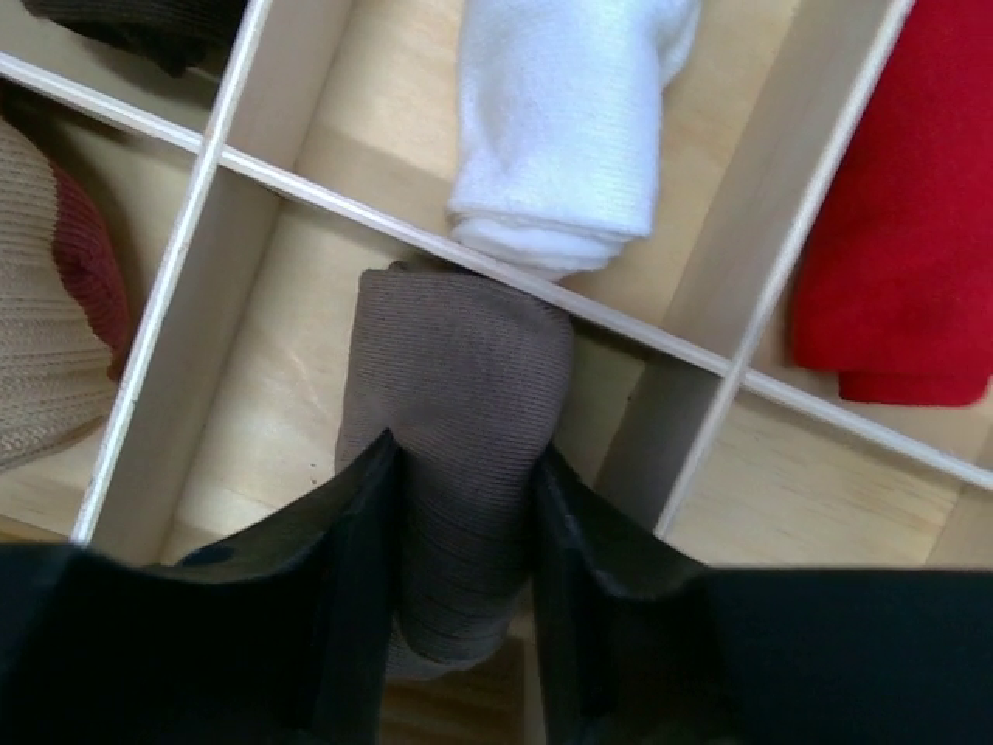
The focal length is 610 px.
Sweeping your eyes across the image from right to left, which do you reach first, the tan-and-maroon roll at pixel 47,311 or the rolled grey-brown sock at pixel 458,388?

the rolled grey-brown sock

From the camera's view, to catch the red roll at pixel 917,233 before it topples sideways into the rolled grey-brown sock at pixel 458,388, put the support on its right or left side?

left

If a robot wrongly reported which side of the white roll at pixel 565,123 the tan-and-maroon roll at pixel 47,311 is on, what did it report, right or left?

right

